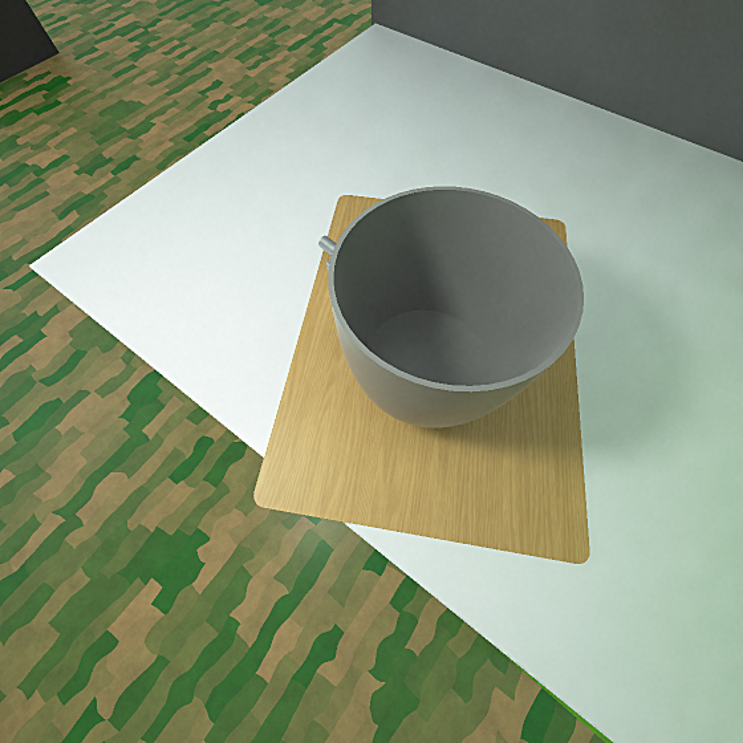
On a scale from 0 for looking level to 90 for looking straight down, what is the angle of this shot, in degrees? 65 degrees
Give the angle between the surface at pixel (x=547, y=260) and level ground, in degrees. 89 degrees
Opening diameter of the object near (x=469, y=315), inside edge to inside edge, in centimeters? 20.8 centimeters
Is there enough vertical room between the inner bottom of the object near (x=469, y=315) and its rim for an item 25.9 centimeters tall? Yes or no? No
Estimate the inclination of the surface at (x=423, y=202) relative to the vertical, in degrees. 0 degrees
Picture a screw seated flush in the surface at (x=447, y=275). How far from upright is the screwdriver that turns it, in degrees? 80 degrees
